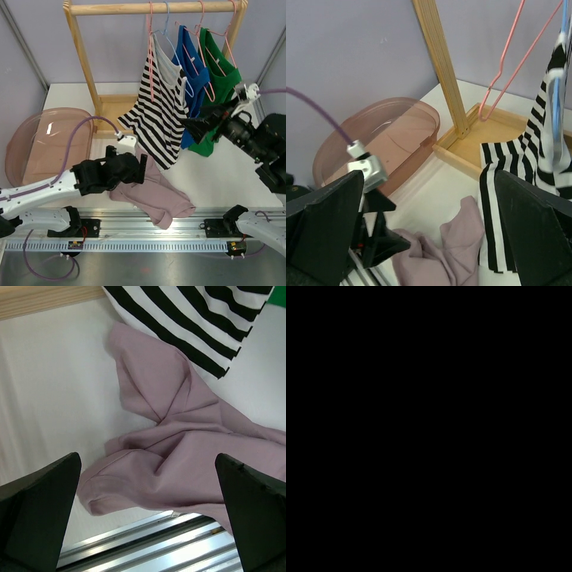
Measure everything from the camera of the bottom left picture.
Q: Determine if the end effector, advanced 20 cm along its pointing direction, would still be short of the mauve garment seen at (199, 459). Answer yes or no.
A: No.
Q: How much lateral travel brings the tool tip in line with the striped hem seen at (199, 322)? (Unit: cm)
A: Just about 7 cm to the right.
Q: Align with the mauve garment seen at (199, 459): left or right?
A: I'm going with right.
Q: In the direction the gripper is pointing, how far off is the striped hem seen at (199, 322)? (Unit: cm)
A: It's 28 cm.
